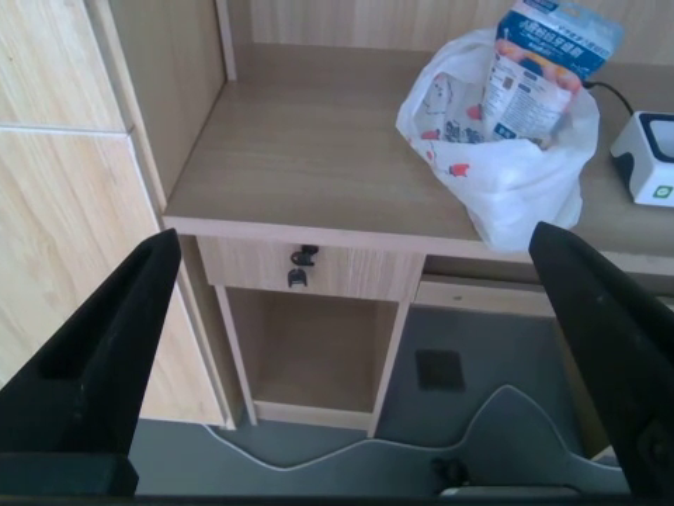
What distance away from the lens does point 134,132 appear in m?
0.467

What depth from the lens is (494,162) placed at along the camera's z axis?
48.8 cm

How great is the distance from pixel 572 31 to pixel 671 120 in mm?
178

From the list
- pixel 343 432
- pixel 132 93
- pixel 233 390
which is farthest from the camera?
pixel 343 432

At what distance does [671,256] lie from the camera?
54.7cm

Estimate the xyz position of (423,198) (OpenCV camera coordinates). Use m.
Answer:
(0.106, -0.066, 0.582)

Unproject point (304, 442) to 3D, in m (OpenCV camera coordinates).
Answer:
(-0.075, 0.425, 1.022)

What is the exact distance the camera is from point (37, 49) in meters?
0.398

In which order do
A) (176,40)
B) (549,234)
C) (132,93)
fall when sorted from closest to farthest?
(549,234)
(132,93)
(176,40)

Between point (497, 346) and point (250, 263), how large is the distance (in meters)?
0.820

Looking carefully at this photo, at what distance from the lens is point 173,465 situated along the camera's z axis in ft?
3.185

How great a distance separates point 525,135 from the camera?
629 millimetres

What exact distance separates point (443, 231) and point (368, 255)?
0.311 feet

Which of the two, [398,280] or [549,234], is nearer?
[549,234]

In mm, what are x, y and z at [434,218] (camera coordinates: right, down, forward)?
(115, -40, 561)

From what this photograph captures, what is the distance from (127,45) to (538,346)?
1.139 m

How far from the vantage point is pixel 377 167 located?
24.24 inches

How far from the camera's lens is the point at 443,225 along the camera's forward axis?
0.554 meters

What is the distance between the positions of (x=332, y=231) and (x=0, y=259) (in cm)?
45.9

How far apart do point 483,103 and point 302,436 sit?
77.7 cm

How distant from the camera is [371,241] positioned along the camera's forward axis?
1.787ft

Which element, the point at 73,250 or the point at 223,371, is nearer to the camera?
the point at 73,250

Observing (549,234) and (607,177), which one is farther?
(607,177)
